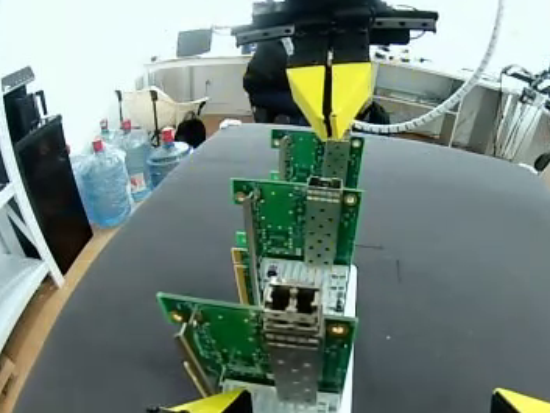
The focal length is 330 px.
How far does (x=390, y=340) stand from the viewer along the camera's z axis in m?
0.243

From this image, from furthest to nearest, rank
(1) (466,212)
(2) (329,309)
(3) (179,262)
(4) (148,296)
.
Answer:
(1) (466,212), (3) (179,262), (4) (148,296), (2) (329,309)

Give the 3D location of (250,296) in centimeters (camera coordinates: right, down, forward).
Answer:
(-1.6, 5.4, 19.7)

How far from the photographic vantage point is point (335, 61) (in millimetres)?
174

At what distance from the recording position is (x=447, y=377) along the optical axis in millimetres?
205

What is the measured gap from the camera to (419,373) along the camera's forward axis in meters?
0.213

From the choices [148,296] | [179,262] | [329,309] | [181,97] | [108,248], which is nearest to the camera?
[329,309]

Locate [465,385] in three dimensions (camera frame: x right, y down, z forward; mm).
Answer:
(144, 139, 196)

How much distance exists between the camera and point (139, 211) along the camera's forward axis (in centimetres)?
43.7

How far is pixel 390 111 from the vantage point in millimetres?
2609

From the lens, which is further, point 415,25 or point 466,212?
point 466,212

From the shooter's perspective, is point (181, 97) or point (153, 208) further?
point (181, 97)

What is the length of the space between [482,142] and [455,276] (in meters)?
2.801

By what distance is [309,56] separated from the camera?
18.5 cm

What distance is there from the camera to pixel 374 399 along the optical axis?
19.9 centimetres

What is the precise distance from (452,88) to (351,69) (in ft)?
9.067

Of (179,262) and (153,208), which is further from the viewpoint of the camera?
(153,208)

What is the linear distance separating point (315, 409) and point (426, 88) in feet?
9.318

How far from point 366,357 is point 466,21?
292.8cm

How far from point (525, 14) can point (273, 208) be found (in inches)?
122.73

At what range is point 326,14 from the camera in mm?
192

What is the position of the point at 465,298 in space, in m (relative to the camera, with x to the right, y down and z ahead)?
(0.186, 0.088, 0.274)

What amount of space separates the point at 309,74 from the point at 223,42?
312.9 cm
